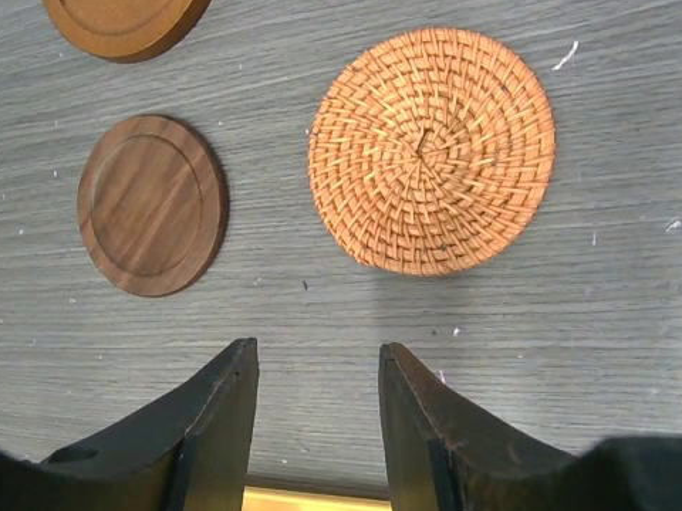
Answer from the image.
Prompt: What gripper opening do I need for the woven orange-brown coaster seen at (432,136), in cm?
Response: 9.7

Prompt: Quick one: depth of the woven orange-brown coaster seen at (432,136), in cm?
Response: 22.0

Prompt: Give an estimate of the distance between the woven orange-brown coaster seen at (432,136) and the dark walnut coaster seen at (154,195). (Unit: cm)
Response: 13.8

